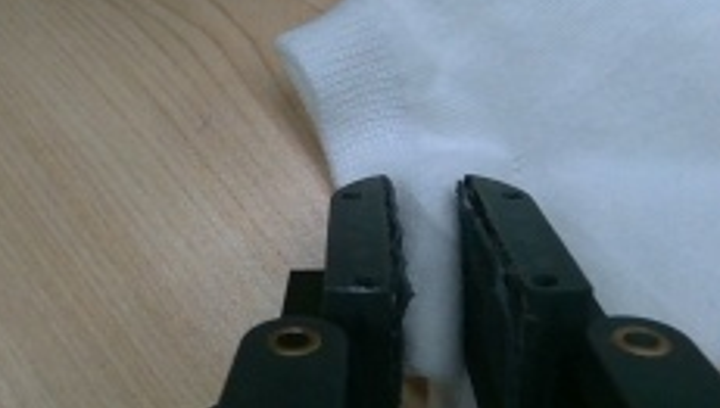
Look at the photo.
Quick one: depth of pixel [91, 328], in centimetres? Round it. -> around 11 centimetres
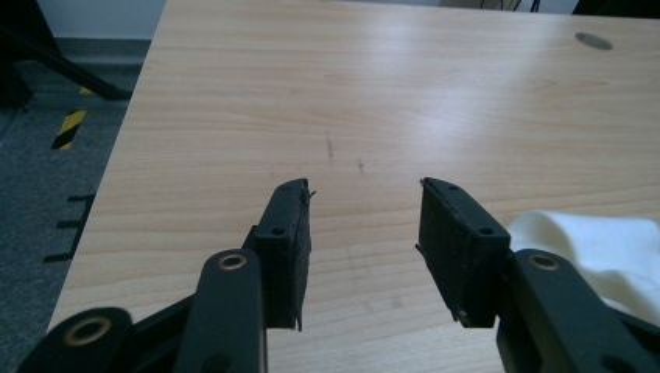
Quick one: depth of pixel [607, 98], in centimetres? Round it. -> around 35 centimetres
